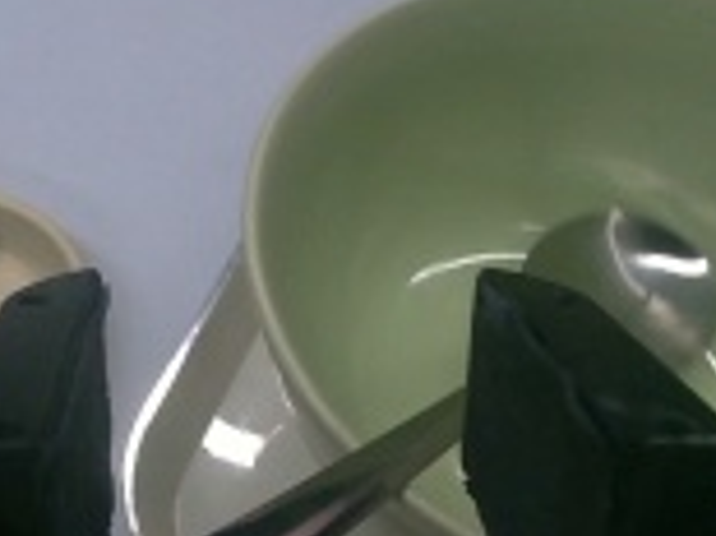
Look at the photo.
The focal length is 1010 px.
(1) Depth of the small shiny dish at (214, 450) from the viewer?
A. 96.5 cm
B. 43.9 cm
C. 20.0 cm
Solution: C
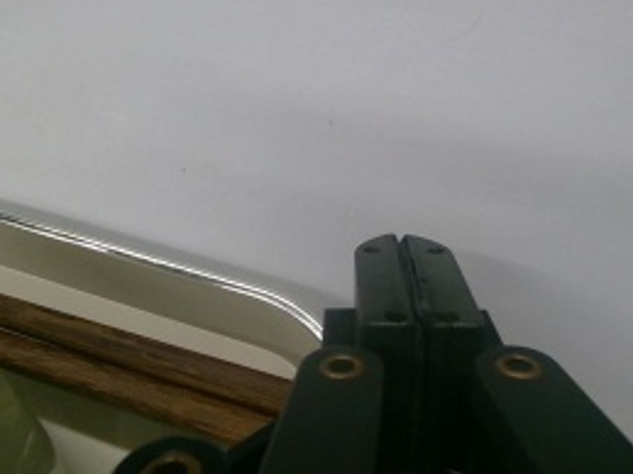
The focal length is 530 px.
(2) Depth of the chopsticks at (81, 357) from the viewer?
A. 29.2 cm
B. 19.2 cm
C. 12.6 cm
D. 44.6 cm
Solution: C
